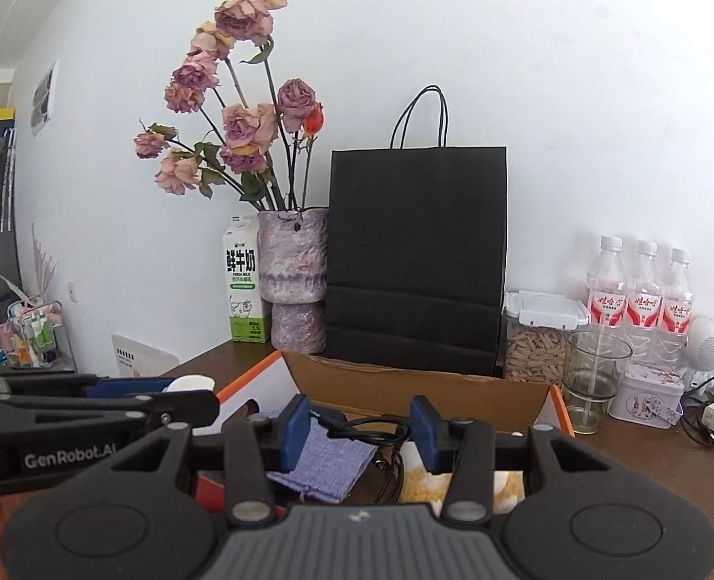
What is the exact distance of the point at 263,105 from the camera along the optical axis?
0.448m

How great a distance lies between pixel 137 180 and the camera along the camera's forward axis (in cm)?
88.9

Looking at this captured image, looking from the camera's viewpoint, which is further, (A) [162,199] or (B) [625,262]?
(A) [162,199]

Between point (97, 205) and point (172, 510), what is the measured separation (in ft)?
4.428

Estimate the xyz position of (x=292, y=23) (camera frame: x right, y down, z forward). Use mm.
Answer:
(-130, -543, 592)

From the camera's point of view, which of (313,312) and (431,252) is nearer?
(431,252)

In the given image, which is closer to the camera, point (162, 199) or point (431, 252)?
point (431, 252)

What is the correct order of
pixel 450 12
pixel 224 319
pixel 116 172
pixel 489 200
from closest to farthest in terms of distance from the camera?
1. pixel 489 200
2. pixel 450 12
3. pixel 224 319
4. pixel 116 172

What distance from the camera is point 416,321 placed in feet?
1.645

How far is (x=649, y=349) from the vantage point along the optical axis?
408 millimetres

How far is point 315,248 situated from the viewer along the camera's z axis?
56.6cm

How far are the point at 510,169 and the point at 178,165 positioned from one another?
1.661 ft

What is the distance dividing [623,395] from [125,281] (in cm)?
127.7

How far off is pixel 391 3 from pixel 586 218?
49.4 centimetres

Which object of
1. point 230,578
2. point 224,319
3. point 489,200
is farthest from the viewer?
point 224,319

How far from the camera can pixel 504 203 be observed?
0.409 metres

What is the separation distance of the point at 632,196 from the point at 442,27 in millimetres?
406

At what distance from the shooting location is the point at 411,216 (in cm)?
47.8

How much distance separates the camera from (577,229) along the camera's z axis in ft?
1.565

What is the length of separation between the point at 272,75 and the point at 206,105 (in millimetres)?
196

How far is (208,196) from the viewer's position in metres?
0.557

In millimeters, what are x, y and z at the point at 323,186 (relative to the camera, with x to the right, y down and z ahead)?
(-59, -187, 641)

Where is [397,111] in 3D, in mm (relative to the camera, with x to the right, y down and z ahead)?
(67, -298, 557)
